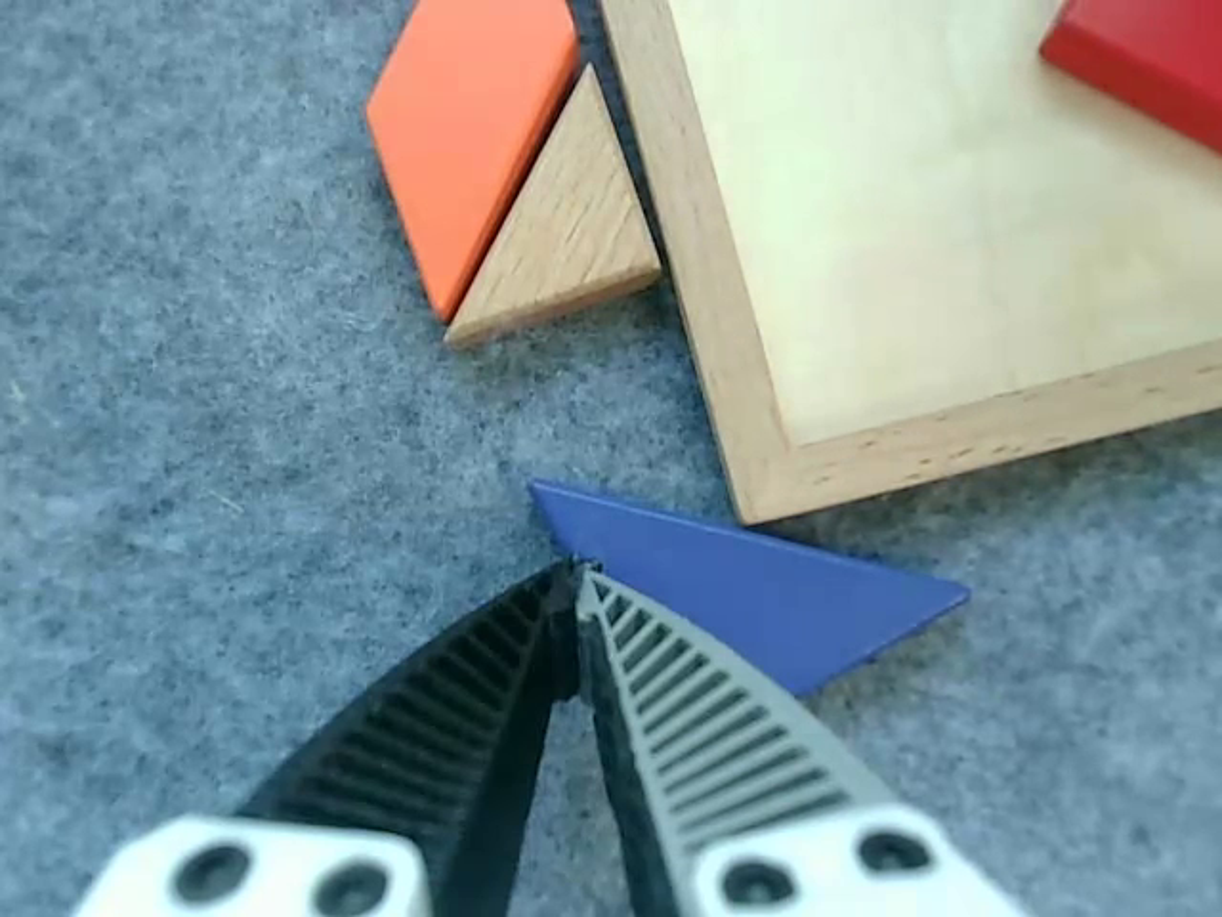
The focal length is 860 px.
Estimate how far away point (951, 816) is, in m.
0.13
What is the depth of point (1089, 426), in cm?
12.1
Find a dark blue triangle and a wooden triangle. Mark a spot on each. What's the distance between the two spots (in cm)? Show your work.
Dark blue triangle: pixel (804, 612), depth ≈ 12.0 cm
Wooden triangle: pixel (569, 249), depth ≈ 12.7 cm
Gap across the image ≈ 6.2 cm
Depth gap = 12.7 − 12.0 = 0.7 cm
Total distance = √(gap across the image² + depth gap²) = √(6.2² + 0.7²) = 6.2 cm
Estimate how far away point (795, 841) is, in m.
0.07
